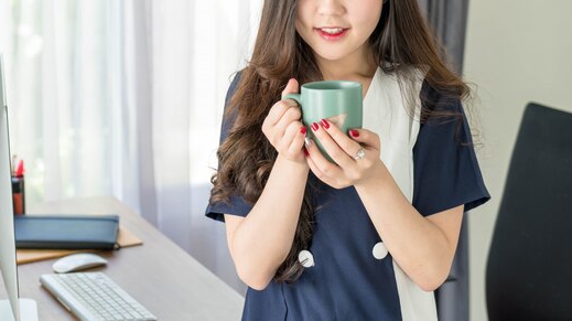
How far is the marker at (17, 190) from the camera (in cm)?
206.4
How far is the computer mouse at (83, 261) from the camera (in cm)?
179.7
